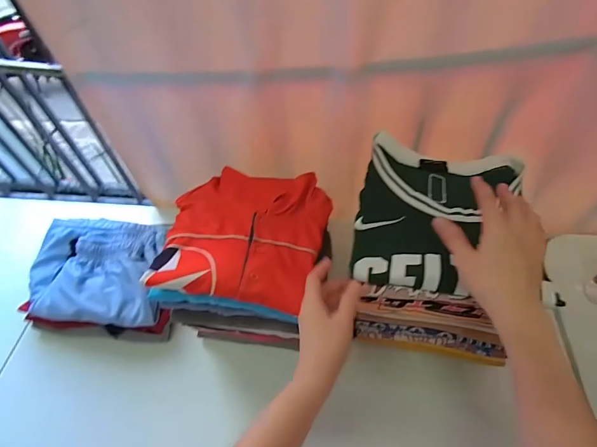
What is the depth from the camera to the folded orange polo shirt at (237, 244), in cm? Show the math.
Edge pixels: (151, 299), (314, 173)
True size across the view: about 29.0 cm
Size in pixels = sqrt((314 - 151)^2 + (299 - 173)^2) = 206 px
Focal length: about 360 px
Depth = focal length * true size / size in pixels = 360 * 29.0 / 206 = 50.7 cm
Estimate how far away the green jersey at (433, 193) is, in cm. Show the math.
Edge pixels: (368, 164), (520, 193)
True size across the view: about 19.7 cm
Size in pixels = sqrt((520 - 368)^2 + (193 - 164)^2) = 155 px
Depth = focal length * true size / size in pixels = 360 * 19.7 / 155 = 45.8 cm
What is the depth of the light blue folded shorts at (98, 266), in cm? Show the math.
Edge pixels: (28, 308), (159, 308)
True size across the view: about 22.7 cm
Size in pixels = 159 - 28 = 131 px
Depth = focal length * true size / size in pixels = 360 * 22.7 / 131 = 62.4 cm
